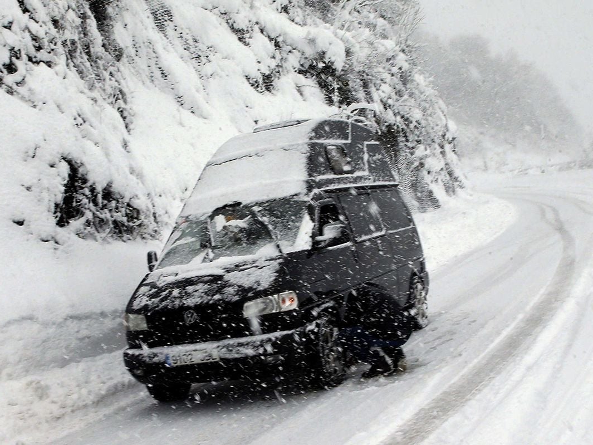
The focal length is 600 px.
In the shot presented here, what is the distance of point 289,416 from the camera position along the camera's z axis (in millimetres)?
4800

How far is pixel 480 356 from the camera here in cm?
579

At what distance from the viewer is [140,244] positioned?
939cm

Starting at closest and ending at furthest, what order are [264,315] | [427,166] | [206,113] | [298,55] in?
[264,315], [206,113], [298,55], [427,166]

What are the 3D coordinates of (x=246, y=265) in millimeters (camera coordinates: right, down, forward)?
(-440, 387, 5351)

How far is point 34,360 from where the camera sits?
5.99 m

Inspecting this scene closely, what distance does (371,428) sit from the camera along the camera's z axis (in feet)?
14.0

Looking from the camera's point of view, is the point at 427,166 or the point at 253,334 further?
the point at 427,166

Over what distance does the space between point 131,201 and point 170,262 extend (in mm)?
3633

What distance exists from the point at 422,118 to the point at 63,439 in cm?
2078

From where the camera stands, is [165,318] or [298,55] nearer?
[165,318]

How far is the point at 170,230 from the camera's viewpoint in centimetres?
1054

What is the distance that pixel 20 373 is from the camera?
5.80 metres

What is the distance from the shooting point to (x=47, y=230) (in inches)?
298

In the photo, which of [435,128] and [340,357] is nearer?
[340,357]

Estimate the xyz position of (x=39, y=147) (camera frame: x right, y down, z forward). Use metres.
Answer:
(-3.34, -0.97, 7.89)

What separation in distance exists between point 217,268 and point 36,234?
3.16 m

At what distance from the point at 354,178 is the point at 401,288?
4.67 ft

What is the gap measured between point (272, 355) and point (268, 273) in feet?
2.28

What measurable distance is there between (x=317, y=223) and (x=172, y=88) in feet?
30.7

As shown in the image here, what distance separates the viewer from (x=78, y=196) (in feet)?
27.7

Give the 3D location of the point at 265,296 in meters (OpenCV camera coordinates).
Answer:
(-0.26, 0.61, 4.95)

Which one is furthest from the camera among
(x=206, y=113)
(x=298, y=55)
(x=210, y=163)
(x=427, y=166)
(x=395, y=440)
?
(x=427, y=166)
